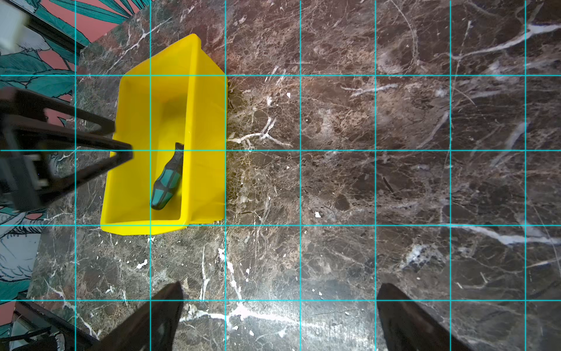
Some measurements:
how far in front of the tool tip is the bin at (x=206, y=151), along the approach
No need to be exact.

7 in

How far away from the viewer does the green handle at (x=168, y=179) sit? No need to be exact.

12 in

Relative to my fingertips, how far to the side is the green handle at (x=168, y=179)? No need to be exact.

left 7 in

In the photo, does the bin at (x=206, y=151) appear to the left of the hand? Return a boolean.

true

